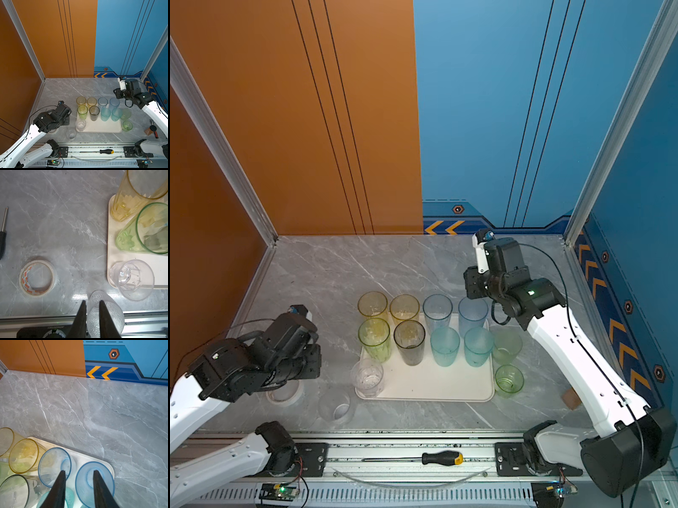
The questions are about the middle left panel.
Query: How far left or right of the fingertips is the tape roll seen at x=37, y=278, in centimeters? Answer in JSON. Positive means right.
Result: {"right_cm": -15.7}
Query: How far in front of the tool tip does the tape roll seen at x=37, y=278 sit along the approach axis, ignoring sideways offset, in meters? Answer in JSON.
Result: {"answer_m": 0.152}
